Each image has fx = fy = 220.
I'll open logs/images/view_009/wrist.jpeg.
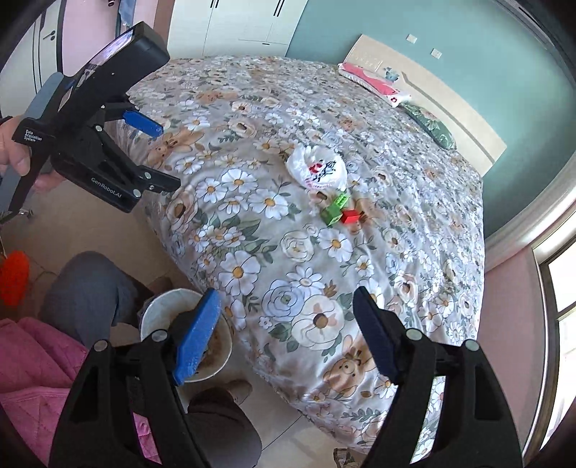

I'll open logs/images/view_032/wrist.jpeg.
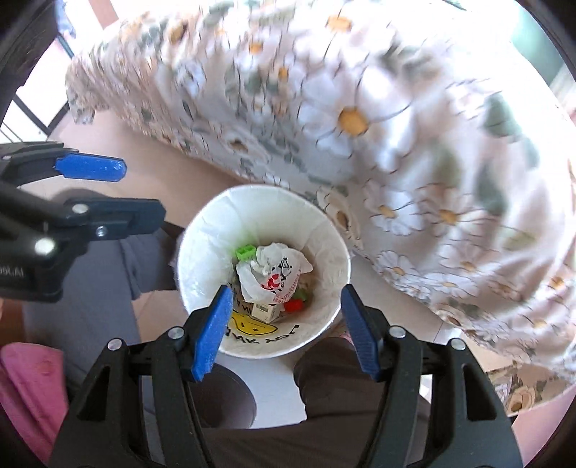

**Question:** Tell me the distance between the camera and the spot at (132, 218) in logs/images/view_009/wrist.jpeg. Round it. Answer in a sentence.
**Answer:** It's 86 cm away.

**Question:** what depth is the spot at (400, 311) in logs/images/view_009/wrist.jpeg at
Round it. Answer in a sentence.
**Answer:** It's roughly 39 cm from the lens.

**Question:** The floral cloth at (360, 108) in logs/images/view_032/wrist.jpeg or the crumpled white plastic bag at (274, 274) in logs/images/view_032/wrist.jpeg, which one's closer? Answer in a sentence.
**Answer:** Pretty sure it's the floral cloth.

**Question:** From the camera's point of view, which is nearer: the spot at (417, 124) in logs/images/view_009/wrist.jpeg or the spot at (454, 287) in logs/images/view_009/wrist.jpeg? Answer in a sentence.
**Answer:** The spot at (454, 287) in logs/images/view_009/wrist.jpeg is in front.

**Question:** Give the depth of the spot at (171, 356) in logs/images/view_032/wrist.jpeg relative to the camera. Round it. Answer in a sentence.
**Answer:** It's roughly 6 cm from the lens.

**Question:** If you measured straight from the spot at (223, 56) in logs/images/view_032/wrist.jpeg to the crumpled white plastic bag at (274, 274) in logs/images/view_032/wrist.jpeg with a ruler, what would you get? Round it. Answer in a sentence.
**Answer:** They're about 39 cm apart.

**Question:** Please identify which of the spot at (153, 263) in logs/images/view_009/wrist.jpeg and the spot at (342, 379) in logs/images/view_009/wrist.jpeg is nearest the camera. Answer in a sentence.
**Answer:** The spot at (342, 379) in logs/images/view_009/wrist.jpeg is closest.

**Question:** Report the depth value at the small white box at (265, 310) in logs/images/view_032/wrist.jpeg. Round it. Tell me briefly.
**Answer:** About 44 cm.

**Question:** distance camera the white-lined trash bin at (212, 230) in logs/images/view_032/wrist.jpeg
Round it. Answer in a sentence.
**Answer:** The camera is 36 cm from the white-lined trash bin at (212, 230) in logs/images/view_032/wrist.jpeg.

